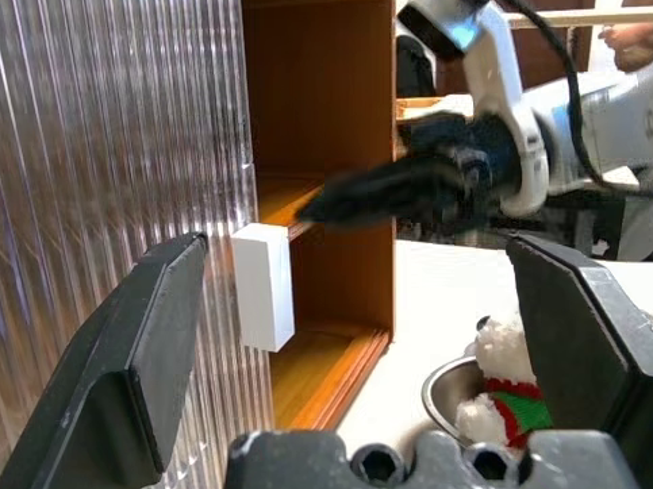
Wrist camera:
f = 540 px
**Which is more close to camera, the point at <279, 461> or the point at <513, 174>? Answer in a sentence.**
The point at <279, 461> is the nearer one.

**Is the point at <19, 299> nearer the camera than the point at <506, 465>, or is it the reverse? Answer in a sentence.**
The point at <506, 465> is in front.

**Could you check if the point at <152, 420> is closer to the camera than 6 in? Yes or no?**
yes

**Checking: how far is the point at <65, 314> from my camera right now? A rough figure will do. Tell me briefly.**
Around 7 in.

